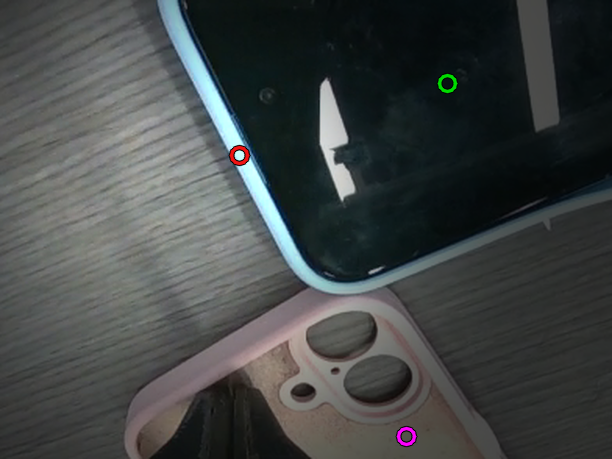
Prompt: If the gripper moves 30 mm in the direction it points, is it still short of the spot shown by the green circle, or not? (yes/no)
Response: No

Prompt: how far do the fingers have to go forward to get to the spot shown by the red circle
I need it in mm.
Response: Approx. 9 mm

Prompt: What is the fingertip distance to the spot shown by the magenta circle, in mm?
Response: Approx. 50 mm

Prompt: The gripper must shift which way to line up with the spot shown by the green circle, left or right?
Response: Right

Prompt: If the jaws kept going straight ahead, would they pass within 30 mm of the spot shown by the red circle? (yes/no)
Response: No

